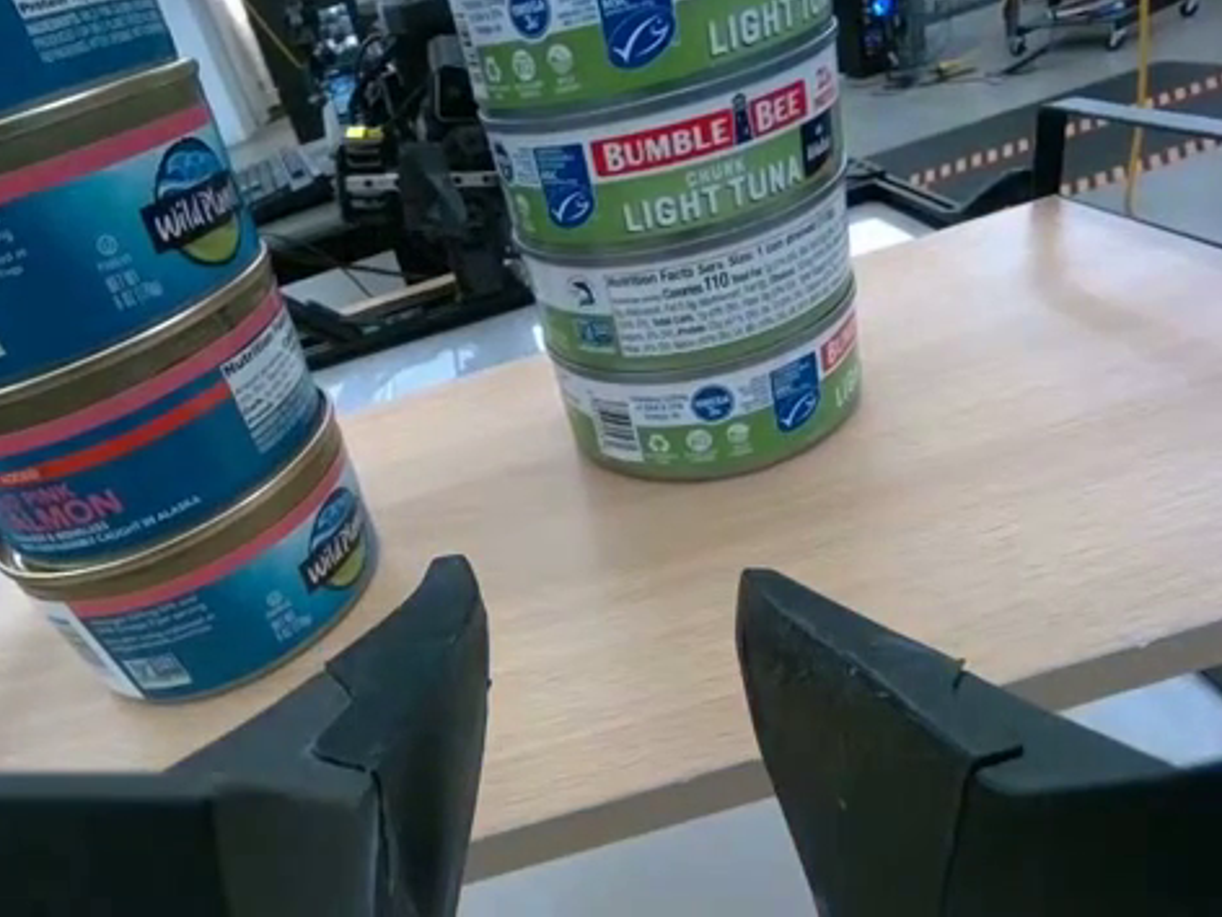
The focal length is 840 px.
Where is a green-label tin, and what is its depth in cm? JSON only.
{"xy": [700, 423], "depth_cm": 20.8}
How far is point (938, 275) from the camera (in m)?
0.277
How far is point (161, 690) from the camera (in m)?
0.191
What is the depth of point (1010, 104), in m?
3.725
